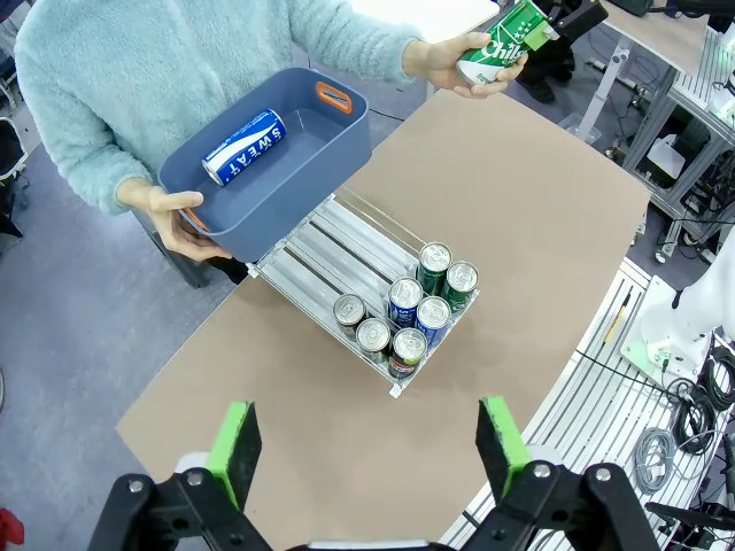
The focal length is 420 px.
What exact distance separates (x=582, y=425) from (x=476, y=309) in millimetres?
376

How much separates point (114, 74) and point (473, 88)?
0.505 metres

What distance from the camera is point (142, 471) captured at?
1.440m

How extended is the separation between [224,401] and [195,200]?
1.300 ft

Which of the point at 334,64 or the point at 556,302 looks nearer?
the point at 334,64

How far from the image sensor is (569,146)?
2.945ft

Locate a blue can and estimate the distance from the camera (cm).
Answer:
[244,146], 57.5 cm

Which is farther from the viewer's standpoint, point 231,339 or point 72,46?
point 231,339

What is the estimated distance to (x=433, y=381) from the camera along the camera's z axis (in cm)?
71.1

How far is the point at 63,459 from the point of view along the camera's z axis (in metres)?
1.435

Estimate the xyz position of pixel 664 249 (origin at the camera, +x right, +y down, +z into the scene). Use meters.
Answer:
(1.449, -0.141, 1.667)

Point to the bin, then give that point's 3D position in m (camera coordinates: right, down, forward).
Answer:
[327,148], at (-0.053, -0.166, 0.510)

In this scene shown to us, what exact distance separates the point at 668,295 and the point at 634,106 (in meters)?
1.960

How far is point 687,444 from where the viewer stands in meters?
0.717

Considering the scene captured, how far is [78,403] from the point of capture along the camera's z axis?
1.550 m

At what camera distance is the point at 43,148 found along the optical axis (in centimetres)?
226.4

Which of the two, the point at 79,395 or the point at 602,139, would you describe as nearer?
the point at 79,395

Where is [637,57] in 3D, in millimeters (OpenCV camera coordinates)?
(2016, -1656, 2317)

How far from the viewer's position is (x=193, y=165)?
0.576 metres
